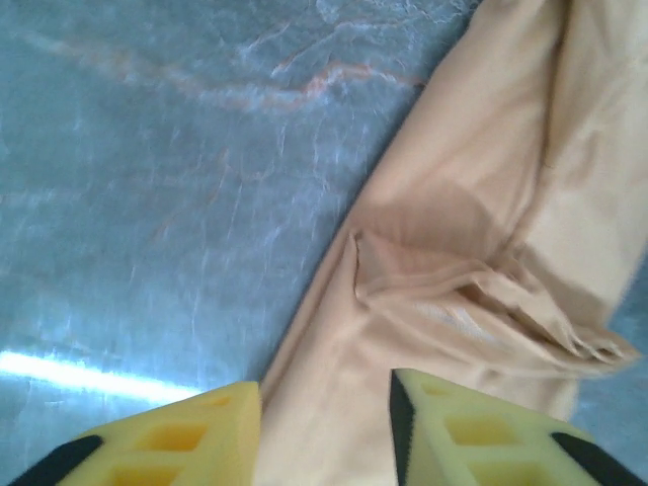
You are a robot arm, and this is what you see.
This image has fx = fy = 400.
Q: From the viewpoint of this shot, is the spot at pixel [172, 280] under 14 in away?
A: Yes
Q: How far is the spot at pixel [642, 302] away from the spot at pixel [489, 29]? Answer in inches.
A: 9.6
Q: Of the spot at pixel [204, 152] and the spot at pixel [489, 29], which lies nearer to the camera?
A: spot at pixel [204, 152]
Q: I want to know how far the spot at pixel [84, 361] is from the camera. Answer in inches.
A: 6.2
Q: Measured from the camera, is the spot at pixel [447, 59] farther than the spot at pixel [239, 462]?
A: Yes
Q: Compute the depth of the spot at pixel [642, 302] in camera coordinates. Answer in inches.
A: 11.5
